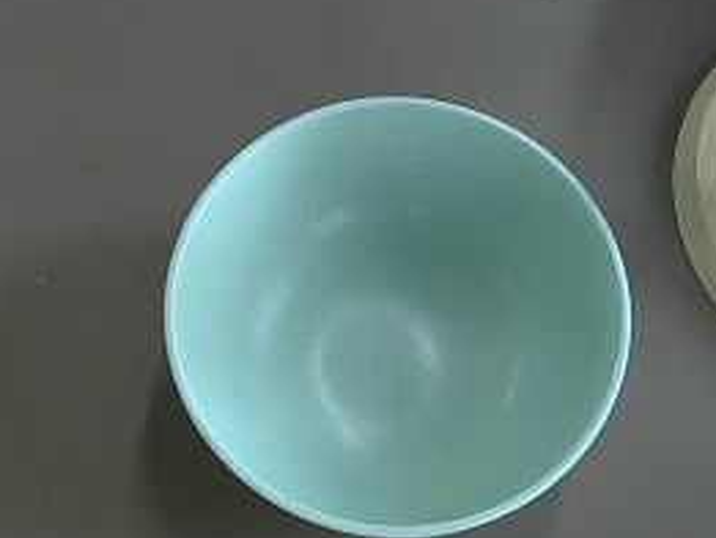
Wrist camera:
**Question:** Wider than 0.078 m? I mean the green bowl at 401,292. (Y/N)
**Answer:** Y

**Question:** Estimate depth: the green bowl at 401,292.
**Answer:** 0.415 m

